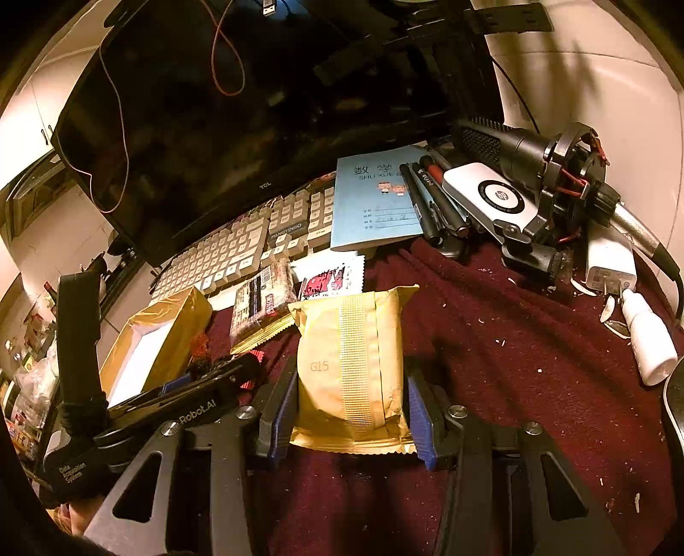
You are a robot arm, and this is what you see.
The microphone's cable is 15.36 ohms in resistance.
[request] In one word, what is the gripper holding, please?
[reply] Packet
[request] So is the blue notebook at column 376, row 201 further from the camera than 10 cm, would you say? (Y/N)
[reply] Y
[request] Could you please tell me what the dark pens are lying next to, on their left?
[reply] The dark pens are lying next to a light blue notebook.
[request] Which is nearest the camera out of the surface at column 284, row 277 and the tan pouch at column 351, row 364?
[reply] the tan pouch at column 351, row 364
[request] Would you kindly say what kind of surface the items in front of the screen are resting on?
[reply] A dark red cloth
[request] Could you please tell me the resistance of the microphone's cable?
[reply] 15.36 ohms
